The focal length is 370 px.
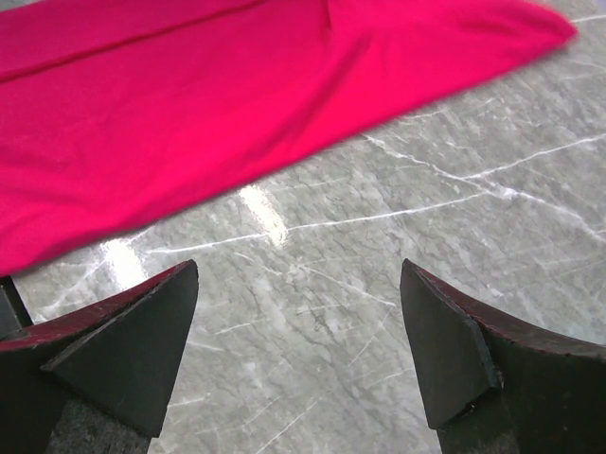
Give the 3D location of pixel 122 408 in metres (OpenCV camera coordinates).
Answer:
(-0.046, 0.045, 0.091)

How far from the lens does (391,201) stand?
1.185 ft

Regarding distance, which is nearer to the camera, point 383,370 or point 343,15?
point 383,370

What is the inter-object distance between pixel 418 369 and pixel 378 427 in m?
0.222

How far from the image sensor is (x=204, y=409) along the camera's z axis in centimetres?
29.9

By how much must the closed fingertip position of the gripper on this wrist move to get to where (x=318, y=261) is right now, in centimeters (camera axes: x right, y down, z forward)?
(1.3, 1.5, 19.0)

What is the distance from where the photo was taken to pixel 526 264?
359 millimetres

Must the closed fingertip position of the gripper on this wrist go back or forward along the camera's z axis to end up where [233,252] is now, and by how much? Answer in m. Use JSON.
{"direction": "forward", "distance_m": 0.184}

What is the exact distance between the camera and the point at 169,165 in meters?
0.337

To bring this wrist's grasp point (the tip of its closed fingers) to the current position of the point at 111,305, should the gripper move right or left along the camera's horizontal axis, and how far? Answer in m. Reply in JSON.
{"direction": "left", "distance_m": 0.047}

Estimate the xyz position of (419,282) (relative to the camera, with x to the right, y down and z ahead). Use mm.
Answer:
(36, 19, 123)

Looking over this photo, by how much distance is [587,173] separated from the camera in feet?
1.288

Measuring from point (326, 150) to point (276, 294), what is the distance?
0.485 ft

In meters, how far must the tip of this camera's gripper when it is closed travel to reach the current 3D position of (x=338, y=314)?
0.192

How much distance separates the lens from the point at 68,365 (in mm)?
71

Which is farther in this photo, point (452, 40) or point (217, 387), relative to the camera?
point (452, 40)

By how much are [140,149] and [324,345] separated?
0.794 feet

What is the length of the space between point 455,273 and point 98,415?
32.5cm

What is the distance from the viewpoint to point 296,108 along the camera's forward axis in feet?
1.213

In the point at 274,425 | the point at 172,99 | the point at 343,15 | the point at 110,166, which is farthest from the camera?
the point at 343,15

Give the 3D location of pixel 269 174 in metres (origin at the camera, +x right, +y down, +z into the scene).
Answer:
(-0.039, -0.048, 0.356)

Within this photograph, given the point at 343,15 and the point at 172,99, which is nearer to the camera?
the point at 172,99

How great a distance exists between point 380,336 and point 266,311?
0.336 ft

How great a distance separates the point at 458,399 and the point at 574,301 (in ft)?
1.131

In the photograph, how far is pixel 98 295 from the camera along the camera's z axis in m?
0.313

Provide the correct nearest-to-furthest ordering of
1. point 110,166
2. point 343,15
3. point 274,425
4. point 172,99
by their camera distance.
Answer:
point 274,425 → point 110,166 → point 172,99 → point 343,15

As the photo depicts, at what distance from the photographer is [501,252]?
0.360 m
